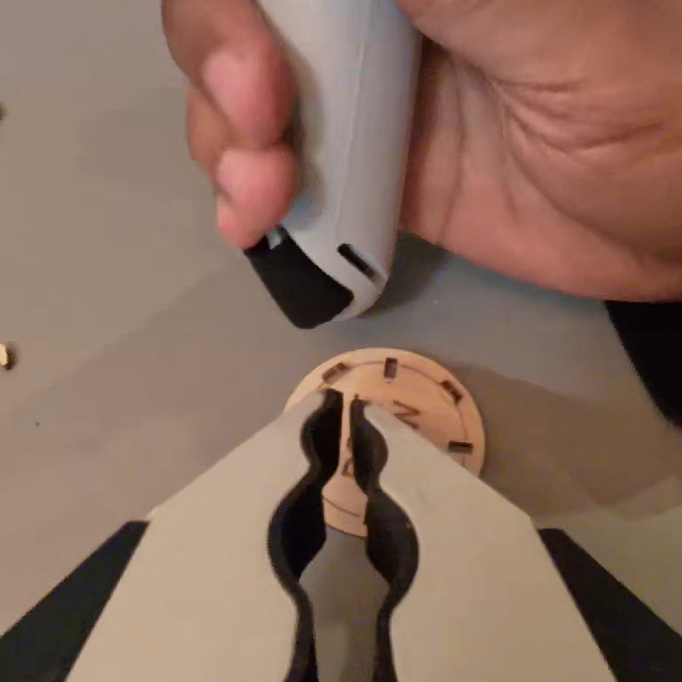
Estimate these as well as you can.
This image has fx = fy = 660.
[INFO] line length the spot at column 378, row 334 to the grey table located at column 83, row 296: 8.4 cm
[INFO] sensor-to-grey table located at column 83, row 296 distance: 19.4 cm
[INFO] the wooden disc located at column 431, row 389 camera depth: 17.6 cm
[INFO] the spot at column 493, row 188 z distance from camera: 15.0 cm
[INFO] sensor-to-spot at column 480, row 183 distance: 15.1 cm
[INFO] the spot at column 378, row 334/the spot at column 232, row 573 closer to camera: the spot at column 232, row 573
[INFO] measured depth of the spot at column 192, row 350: 18.5 cm
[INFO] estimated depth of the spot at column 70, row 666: 7.0 cm
